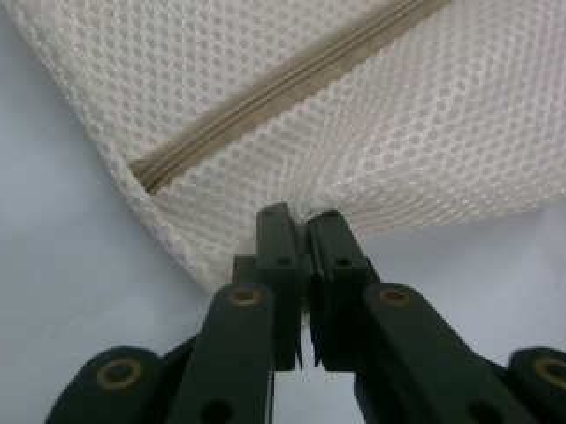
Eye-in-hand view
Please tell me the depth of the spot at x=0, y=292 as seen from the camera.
About 3.9 in
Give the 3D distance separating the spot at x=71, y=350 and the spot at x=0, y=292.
About 1.0 in
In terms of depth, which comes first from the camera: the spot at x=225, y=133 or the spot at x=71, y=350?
The spot at x=71, y=350
